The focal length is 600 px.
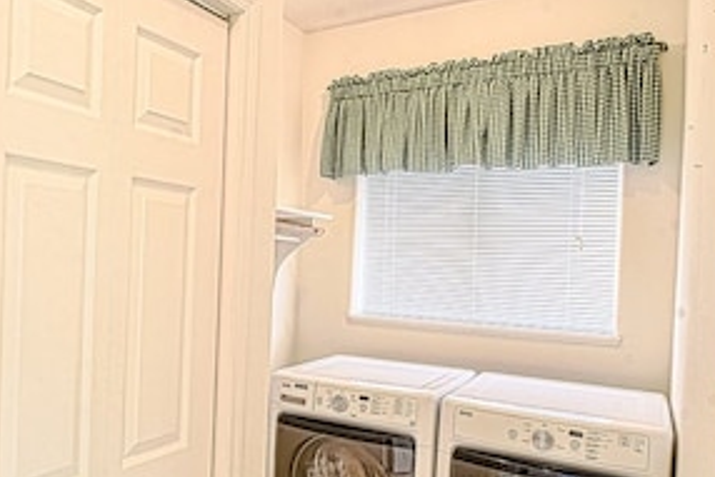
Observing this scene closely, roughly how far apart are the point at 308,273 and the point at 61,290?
231cm

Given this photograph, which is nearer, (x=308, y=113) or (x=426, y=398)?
(x=426, y=398)

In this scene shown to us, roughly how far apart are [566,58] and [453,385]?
146cm

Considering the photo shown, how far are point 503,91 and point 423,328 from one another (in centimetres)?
114

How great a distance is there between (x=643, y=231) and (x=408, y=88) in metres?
1.16

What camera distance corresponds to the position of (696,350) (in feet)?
5.40

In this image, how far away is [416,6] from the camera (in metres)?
3.19

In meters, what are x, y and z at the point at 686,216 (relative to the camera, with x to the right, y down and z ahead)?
(0.96, -0.06, 2.27)

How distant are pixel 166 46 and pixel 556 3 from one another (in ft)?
7.32

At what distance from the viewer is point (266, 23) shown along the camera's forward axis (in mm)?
1582

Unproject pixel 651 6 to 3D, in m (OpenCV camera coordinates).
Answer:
(1.10, -0.93, 2.95)

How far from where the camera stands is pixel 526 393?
249 cm

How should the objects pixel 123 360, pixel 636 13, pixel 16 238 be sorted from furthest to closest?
pixel 636 13 > pixel 123 360 > pixel 16 238

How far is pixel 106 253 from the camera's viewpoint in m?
1.11

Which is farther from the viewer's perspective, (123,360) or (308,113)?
(308,113)

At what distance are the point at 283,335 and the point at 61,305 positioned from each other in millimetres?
2258

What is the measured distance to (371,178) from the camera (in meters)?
3.28

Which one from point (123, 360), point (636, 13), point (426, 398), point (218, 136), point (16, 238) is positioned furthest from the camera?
point (636, 13)

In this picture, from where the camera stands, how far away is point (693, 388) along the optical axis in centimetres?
166

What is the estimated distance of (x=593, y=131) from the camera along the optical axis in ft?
9.33

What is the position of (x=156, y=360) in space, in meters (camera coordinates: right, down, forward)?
(-0.45, 0.27, 1.25)

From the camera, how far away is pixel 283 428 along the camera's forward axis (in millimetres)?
2431
